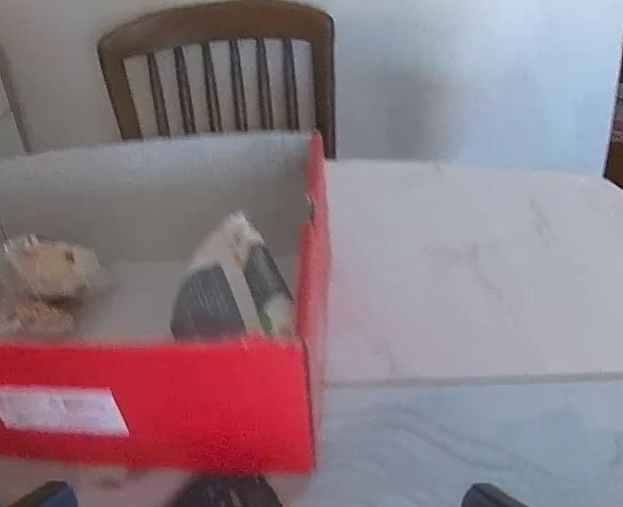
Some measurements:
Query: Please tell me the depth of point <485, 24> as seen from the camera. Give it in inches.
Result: I'd say 44.9 in.
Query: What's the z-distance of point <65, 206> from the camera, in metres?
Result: Roughly 0.479 m.
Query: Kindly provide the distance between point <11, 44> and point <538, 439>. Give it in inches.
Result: It comes to 49.7 in.
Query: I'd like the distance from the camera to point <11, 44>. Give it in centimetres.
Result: That's 117.6 cm.
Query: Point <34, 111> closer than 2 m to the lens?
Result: yep
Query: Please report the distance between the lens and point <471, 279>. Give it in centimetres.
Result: Maybe 46.8 cm.
